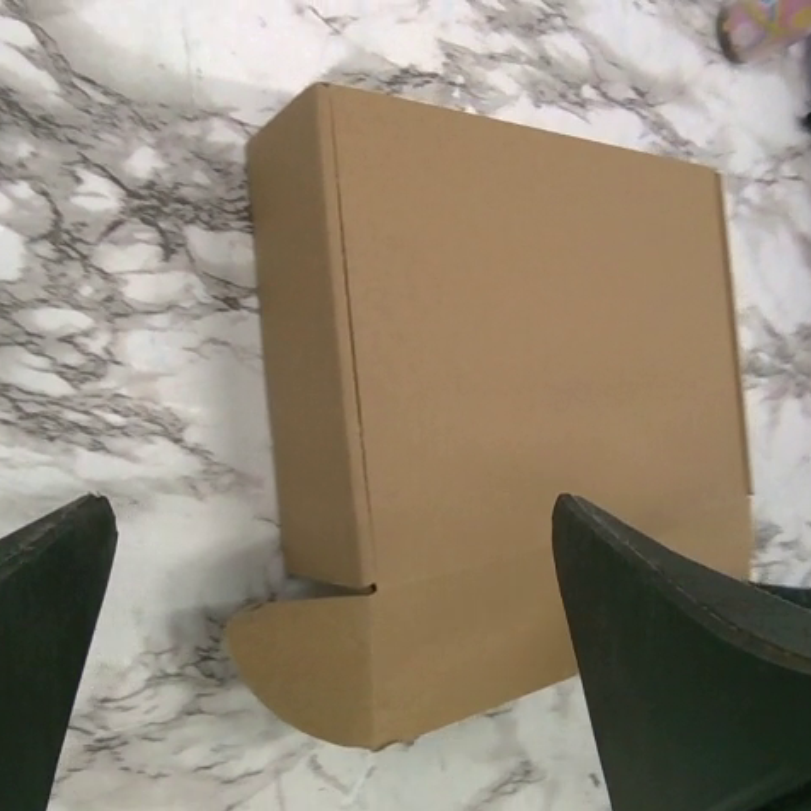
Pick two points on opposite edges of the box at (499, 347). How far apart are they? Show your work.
Real span ~ 23.9 cm
Opposite edges: (484, 709), (509, 125)
Span in the image = sqrt((509 - 484)**2 + (709 - 125)**2) = 585 px
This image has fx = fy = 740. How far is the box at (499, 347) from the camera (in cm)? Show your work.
Depth = focal length * real span / span in the image = 740 * 23.9 / 585 = 30.2 cm
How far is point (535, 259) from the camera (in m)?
0.316
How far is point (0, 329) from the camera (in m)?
0.254
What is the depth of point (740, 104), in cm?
54.6
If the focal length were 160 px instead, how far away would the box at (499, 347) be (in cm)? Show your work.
Depth = focal length * real span / span in the image = 160 * 23.9 / 585 = 6.5 cm
